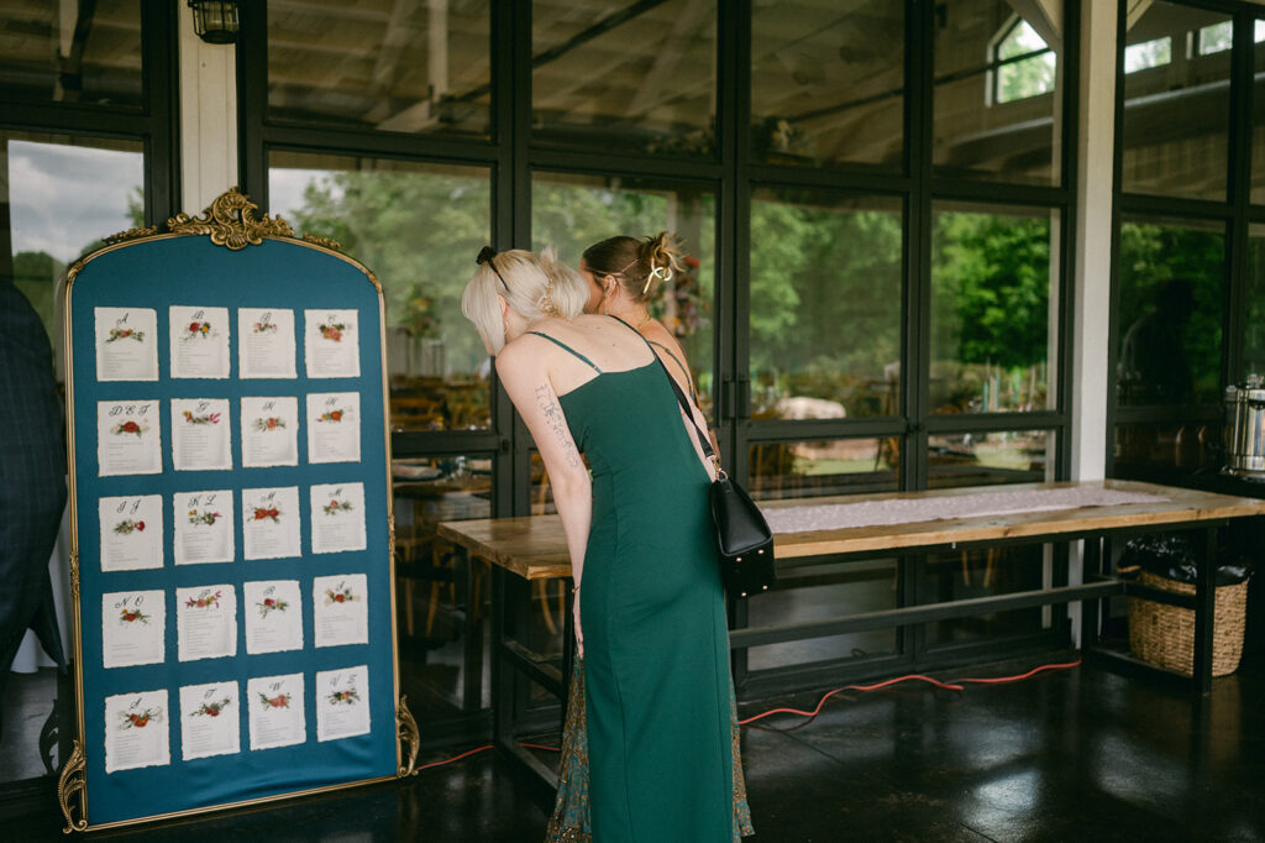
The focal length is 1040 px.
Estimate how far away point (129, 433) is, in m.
3.229
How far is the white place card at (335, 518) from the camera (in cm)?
352.5
